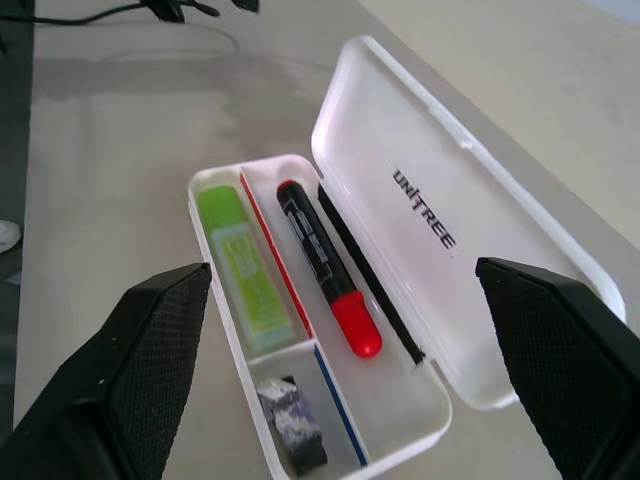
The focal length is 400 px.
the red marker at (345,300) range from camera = 22 centimeters.
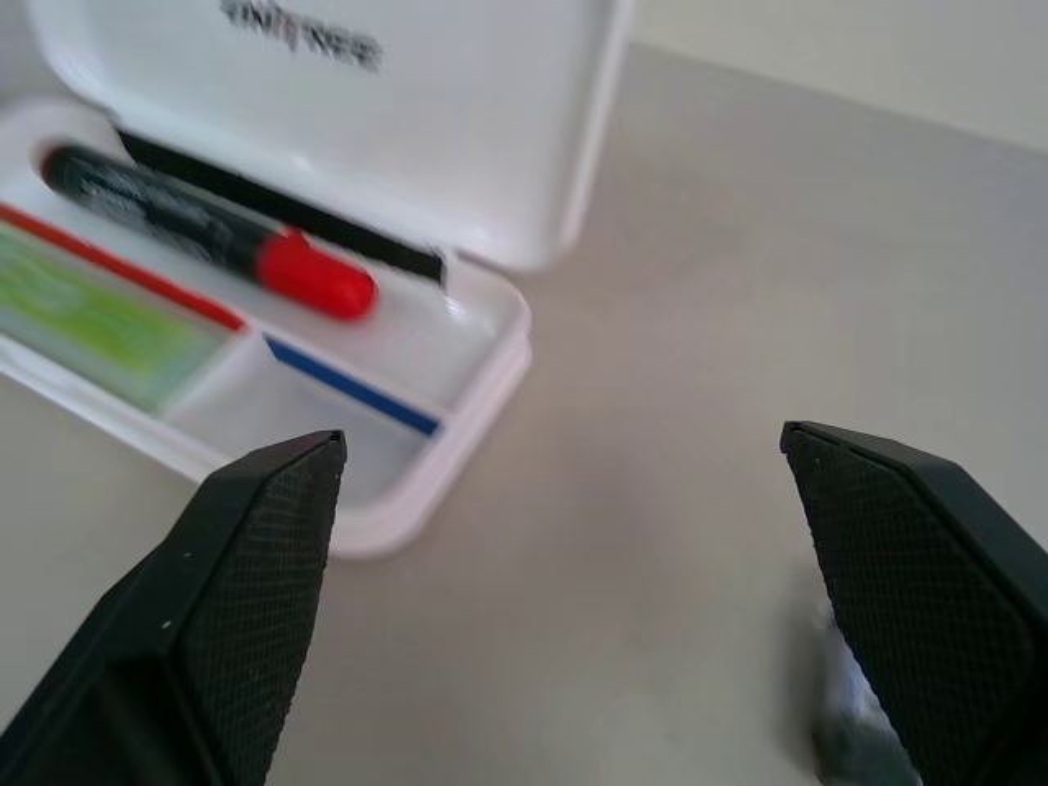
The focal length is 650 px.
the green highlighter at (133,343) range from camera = 19 centimeters.
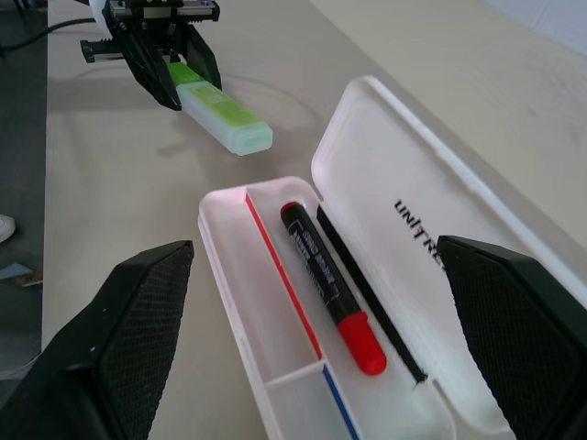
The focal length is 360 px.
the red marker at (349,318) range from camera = 21 centimeters.
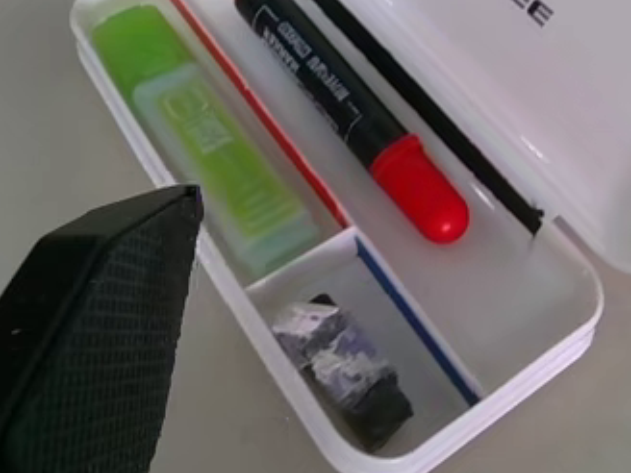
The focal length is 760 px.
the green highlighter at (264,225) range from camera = 24 centimeters.
